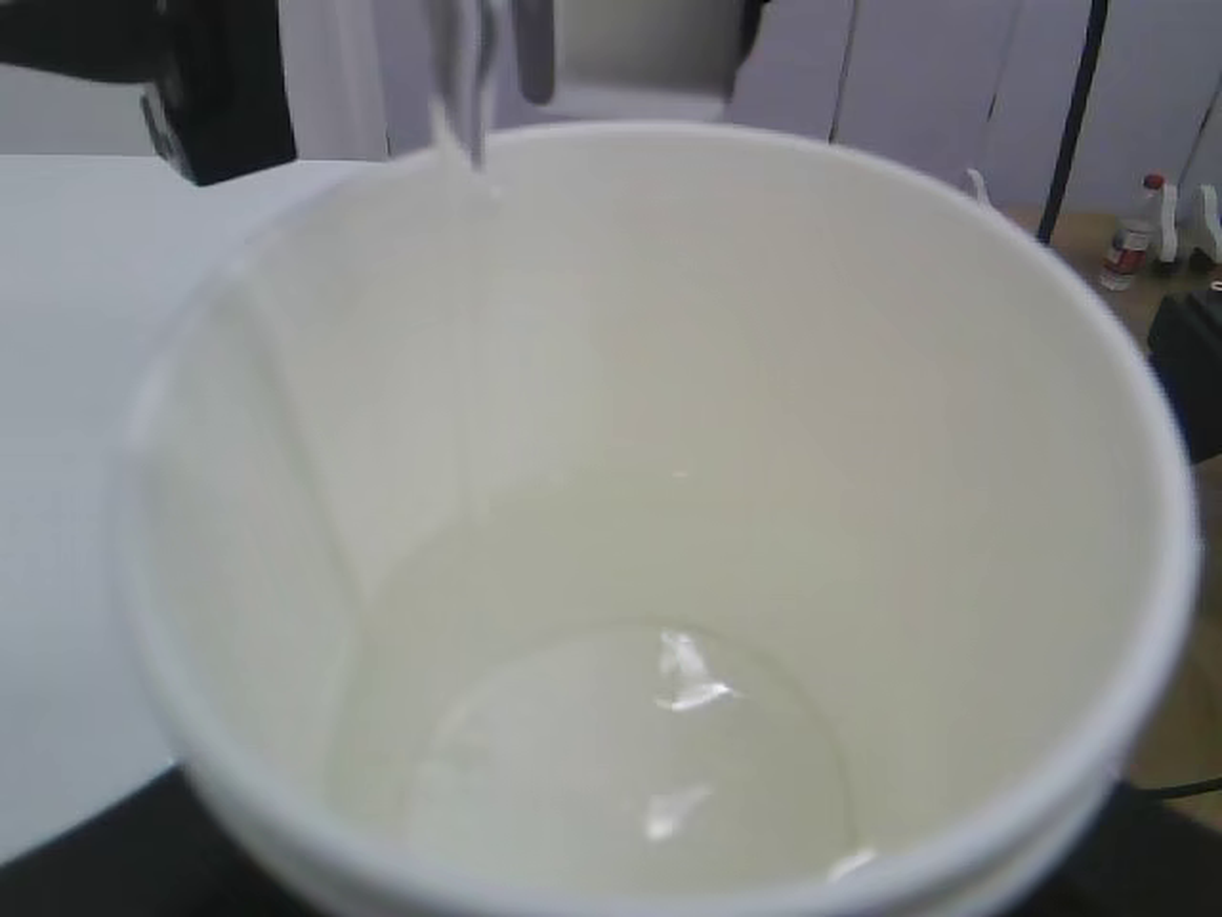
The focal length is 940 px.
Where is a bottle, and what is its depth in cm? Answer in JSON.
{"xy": [1131, 243], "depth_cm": 149.7}
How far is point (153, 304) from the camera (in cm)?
40.8
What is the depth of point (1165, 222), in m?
1.49
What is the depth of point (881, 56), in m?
1.31
